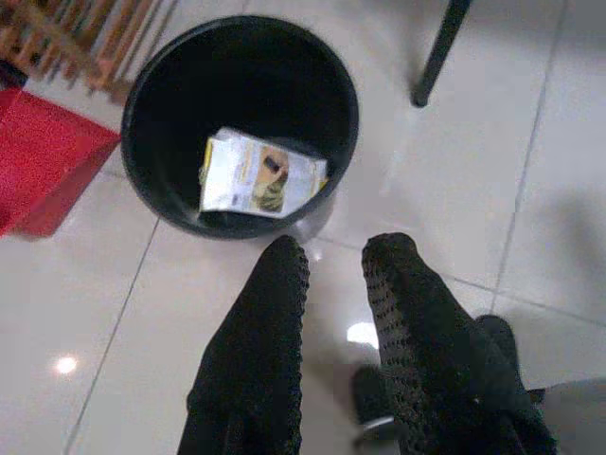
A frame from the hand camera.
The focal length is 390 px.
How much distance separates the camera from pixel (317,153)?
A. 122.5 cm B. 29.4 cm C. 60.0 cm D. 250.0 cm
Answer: C.
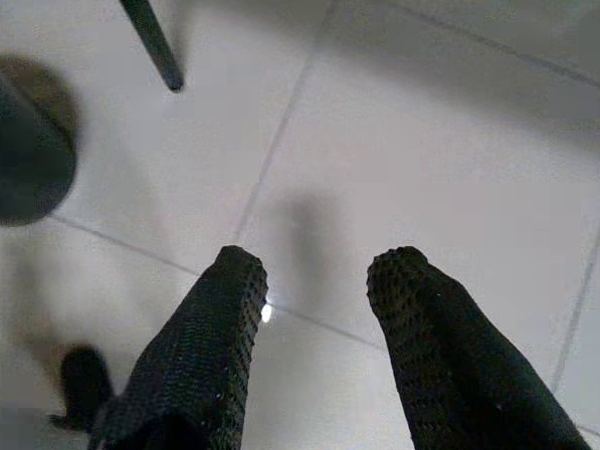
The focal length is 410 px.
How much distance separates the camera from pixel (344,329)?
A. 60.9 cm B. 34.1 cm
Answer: A.
